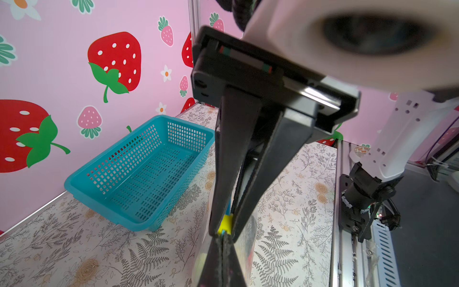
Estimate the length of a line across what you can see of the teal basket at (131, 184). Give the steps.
Actual size ≈ 36.0 cm
Opposite edges: (103, 216), (174, 117)
Size in pixels = √((174 - 103)² + (216 - 117)²) = 122 px
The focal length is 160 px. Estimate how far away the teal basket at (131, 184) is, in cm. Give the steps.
Depth = focal length · actual size / size in pixels = 160 · 36.0 / 122 = 47.2 cm
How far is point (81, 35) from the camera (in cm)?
43.3
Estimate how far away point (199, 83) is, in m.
0.098
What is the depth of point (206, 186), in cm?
51.7
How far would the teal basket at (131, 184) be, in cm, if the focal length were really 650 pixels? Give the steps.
Depth = focal length · actual size / size in pixels = 650 · 36.0 / 122 = 191.8 cm
